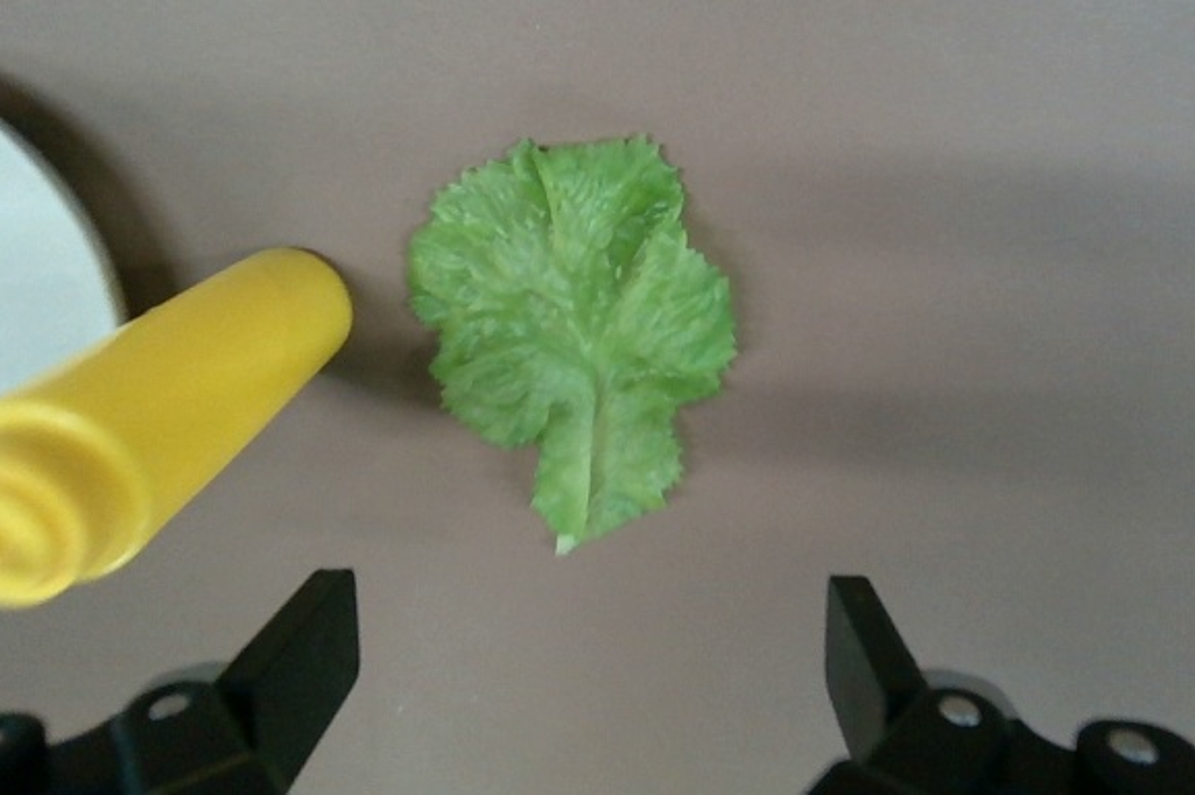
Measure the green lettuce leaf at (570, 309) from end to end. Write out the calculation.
Real size ≈ 14.9 cm
Edges: (501, 160), (661, 506)
Size in the image = √((661 - 501)² + (506 - 160)²) = 381 px
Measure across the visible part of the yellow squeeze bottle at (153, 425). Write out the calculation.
Real size ≈ 4.7 cm
Edges: (106, 340), (193, 495)
Size in the image = √((193 - 106)² + (495 - 340)²) = 178 px
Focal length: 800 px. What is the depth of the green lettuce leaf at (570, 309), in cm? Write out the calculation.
Depth = focal length · real size / size in the image = 800 · 14.9 / 381 = 31.3 cm
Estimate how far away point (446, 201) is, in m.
0.291
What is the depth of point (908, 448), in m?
0.324
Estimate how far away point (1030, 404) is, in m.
0.317
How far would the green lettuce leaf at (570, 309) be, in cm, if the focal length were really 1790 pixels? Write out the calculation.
Depth = focal length · real size / size in the image = 1790 · 14.9 / 381 = 70.0 cm
